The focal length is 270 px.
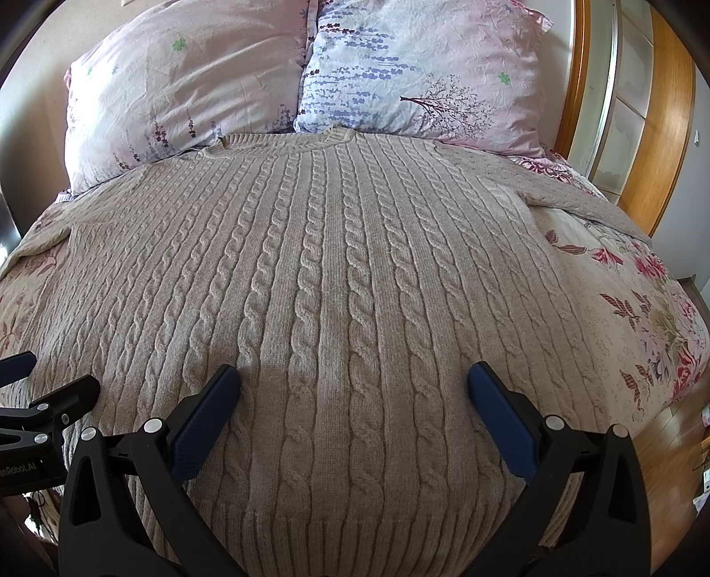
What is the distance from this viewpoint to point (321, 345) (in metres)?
0.118

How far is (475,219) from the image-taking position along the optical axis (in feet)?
0.652

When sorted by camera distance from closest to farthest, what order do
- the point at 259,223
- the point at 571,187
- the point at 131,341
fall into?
the point at 131,341
the point at 259,223
the point at 571,187

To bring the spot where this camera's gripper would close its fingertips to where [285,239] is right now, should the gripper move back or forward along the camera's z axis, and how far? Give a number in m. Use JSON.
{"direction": "forward", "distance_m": 0.046}

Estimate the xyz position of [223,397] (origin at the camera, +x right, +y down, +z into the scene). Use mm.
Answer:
(-49, 40, 88)

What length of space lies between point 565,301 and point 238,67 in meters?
0.466

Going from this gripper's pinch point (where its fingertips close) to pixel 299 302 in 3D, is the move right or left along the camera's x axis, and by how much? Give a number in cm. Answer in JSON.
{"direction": "left", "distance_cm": 2.9}

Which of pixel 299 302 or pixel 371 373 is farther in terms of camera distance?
pixel 299 302

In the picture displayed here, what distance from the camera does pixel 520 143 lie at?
1.098ft

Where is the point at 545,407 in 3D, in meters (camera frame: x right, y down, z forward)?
(0.090, 0.056, 0.096)

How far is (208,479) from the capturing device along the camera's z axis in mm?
74

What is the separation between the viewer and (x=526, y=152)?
0.347 meters

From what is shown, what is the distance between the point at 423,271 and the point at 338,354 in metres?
0.072

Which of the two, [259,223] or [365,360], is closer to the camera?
[365,360]

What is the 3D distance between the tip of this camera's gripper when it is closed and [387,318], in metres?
0.027

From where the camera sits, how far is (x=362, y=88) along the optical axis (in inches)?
11.85

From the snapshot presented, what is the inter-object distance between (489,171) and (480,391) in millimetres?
280

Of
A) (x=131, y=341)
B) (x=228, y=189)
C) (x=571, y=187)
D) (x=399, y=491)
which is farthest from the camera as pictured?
(x=571, y=187)

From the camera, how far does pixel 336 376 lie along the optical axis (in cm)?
10.8

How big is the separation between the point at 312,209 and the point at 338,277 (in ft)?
0.262

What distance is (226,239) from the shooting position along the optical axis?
17.5 cm

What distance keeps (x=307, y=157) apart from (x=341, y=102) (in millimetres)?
116

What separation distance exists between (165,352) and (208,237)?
0.323 feet

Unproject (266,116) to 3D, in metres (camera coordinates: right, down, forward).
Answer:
(-0.129, -0.254, 0.331)

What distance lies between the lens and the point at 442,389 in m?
0.106

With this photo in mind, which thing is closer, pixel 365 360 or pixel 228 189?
pixel 365 360

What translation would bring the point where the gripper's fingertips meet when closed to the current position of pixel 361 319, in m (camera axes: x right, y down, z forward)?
(0.003, -0.022, 0.000)
